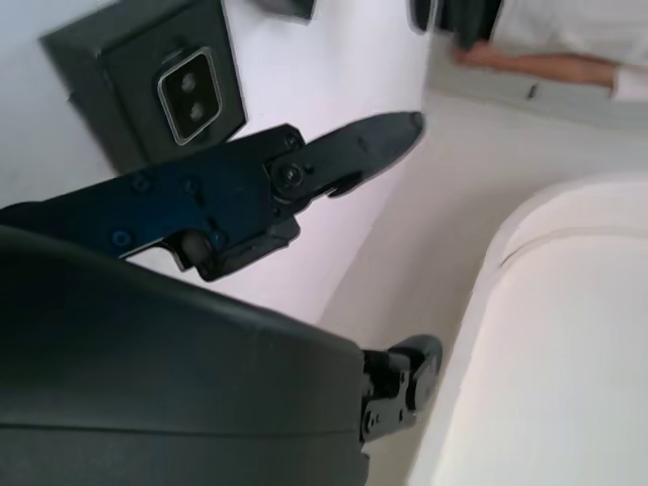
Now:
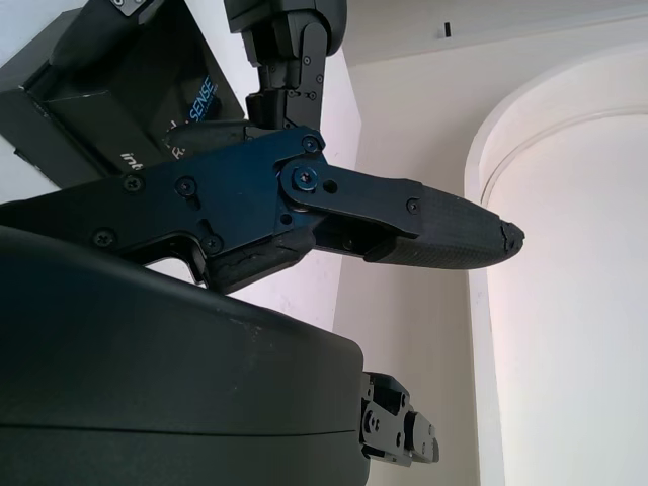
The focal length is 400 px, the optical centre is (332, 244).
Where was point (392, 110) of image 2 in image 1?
[448, 147]
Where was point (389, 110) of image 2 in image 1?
[445, 146]
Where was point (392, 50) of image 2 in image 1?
[471, 87]
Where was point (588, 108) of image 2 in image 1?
[638, 222]
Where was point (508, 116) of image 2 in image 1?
[557, 201]
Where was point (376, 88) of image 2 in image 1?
[441, 119]
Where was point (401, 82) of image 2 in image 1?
[467, 123]
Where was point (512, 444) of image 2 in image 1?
out of view
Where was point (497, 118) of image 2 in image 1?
[546, 199]
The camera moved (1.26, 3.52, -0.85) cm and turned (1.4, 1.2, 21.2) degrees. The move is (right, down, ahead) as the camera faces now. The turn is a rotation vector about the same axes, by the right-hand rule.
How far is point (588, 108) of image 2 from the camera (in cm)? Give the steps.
Same point in image 1: (638, 222)
Lens distortion: small
With the camera's turn undone = (638, 222) rotated by (-1.4, -1.2, -21.2) degrees = (598, 126)
Shift in y = 126 - 108 = 18 px
Pixels from centre = 126 - 244 = -118 px
Depth = (focal length * move down - pixels from centre * move ahead) / shift = (400 * 3.52 - (-118) * (-0.85)) / 18 = (1408 - 100.3) / 18 = 1307.7 / 18 = 72.7 cm
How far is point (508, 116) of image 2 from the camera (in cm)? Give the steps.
Same point in image 1: (557, 201)
Lens distortion: small
With the camera's turn undone = (557, 201) rotated by (-1.4, -1.2, -21.2) degrees = (517, 135)
Shift in y = 135 - 116 = 19 px
Pixels from centre = 135 - 244 = -109 px
Depth = (focal length * move down - pixels from centre * move ahead) / shift = (400 * 3.52 - (-109) * (-0.85)) / 19 = (1408 - 92.65) / 19 = 1315.35 / 19 = 69.2 cm
